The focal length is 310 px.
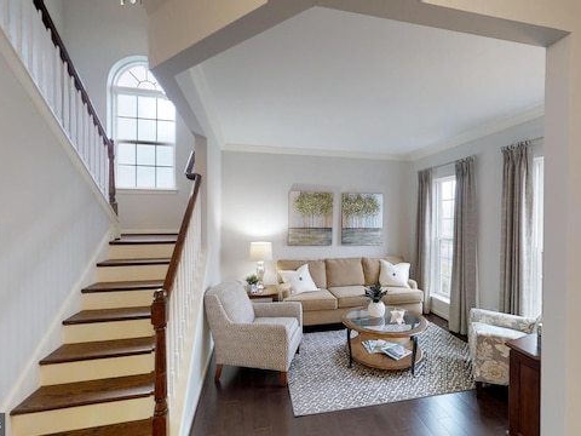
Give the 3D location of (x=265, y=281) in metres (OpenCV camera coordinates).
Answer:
(-0.35, 0.99, 4.85)

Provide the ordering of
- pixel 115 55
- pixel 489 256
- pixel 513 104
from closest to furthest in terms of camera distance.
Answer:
pixel 513 104
pixel 489 256
pixel 115 55

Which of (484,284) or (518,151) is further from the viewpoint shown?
(484,284)

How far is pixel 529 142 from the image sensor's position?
9.52 feet

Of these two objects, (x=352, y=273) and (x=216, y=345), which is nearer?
(x=216, y=345)

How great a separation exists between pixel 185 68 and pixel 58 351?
2131 mm

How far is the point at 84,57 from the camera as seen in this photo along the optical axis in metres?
4.20

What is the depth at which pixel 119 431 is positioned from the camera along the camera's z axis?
1985 mm

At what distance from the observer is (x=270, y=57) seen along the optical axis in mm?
2230

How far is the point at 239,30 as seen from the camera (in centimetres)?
134

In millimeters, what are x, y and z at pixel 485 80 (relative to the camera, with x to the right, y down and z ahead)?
(1628, -1139, 2375)

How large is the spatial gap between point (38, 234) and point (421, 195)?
4577 millimetres

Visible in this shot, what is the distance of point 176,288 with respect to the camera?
2.21m

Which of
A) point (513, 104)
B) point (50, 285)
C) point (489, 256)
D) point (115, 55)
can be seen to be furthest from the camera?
point (115, 55)

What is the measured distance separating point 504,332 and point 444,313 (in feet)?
6.59

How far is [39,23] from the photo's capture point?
2.42 m

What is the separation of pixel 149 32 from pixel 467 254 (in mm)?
3975

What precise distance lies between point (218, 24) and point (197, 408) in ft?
8.85

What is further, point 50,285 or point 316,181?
point 316,181

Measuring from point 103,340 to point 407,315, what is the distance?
9.34ft

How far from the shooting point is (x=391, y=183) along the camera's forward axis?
5.23 m

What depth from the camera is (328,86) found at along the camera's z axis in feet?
8.74

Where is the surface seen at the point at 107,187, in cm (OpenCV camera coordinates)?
(-190, -33, 346)
